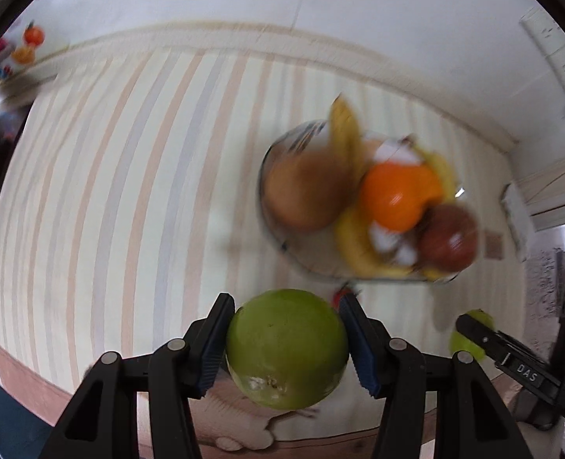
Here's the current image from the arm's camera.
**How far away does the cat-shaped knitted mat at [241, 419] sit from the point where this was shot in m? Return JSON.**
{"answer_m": 0.187}

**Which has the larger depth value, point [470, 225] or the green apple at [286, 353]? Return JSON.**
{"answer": "point [470, 225]"}

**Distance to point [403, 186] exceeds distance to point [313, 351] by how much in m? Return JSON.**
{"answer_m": 0.099}

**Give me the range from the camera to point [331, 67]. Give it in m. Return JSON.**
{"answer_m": 0.297}

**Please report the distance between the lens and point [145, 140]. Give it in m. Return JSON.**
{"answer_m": 0.229}

